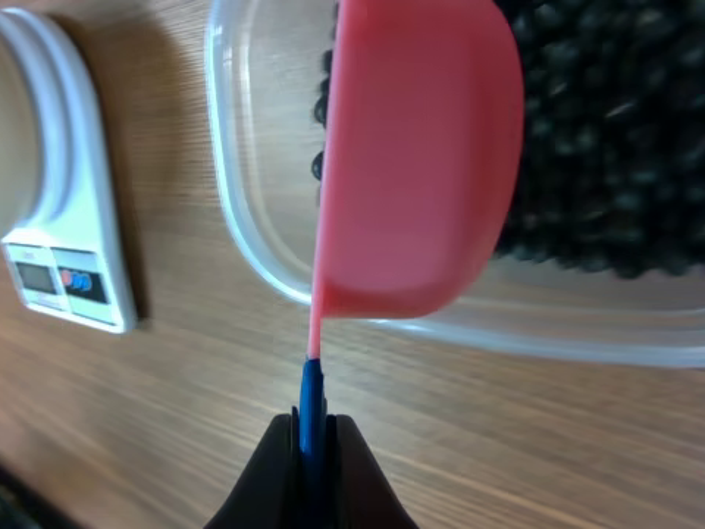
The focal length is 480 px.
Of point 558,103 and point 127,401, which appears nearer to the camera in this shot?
point 558,103

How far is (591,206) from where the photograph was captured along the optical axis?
0.440 feet

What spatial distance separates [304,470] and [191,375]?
26.2 cm

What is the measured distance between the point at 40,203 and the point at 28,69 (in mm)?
81

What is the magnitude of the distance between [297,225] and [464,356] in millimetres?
100

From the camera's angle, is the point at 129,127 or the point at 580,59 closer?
the point at 580,59

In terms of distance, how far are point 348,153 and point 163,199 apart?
231 mm

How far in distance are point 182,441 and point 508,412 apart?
241 millimetres

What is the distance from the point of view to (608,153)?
131 millimetres

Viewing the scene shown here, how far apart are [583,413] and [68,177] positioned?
309 millimetres

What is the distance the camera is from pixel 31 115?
26.4cm

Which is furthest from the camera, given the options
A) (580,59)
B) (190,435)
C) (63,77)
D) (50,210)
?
(190,435)

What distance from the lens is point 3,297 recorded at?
45.6cm

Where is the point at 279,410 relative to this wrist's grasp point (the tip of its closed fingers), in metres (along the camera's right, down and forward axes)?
(-0.035, 0.051, 0.181)

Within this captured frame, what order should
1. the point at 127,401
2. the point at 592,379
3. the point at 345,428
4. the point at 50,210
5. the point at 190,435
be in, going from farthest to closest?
the point at 127,401, the point at 190,435, the point at 50,210, the point at 592,379, the point at 345,428

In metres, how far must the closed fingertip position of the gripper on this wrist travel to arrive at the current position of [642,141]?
0.11

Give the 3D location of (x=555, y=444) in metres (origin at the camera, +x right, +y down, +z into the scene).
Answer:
(0.080, 0.071, 0.195)

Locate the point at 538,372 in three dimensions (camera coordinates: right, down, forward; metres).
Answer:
(0.072, 0.042, 0.192)

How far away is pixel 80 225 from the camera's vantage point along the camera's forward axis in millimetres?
304

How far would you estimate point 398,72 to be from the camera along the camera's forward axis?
89 mm

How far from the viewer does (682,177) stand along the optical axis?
0.12m

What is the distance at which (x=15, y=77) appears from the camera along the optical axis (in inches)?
10.11

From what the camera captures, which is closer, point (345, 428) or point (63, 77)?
point (345, 428)

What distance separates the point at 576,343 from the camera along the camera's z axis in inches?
7.17

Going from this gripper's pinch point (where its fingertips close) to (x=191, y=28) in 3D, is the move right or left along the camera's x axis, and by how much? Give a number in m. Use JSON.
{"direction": "left", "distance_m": 0.077}

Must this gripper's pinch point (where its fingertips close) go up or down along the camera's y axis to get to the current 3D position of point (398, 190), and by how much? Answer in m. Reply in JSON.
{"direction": "up", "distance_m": 0.049}

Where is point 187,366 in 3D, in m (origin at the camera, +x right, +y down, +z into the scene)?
(-0.112, 0.069, 0.314)
